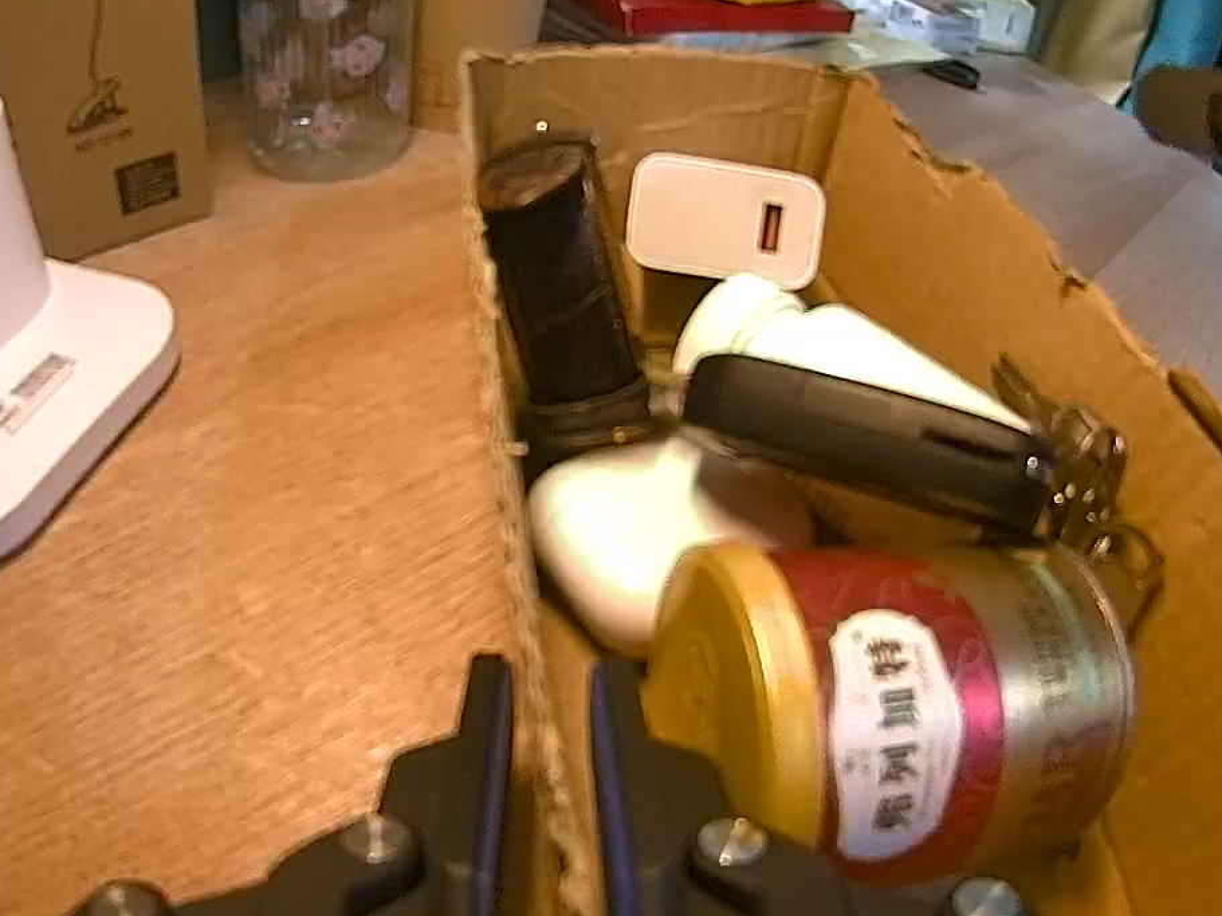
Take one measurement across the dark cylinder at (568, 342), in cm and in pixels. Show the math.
Physical size ≈ 5.9 cm
Edges: (524, 144), (592, 449)
Size in the image = √((592 - 524)² + (449 - 144)²) = 312 px
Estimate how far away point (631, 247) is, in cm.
19.5
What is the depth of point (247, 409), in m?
0.196
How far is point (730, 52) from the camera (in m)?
0.219
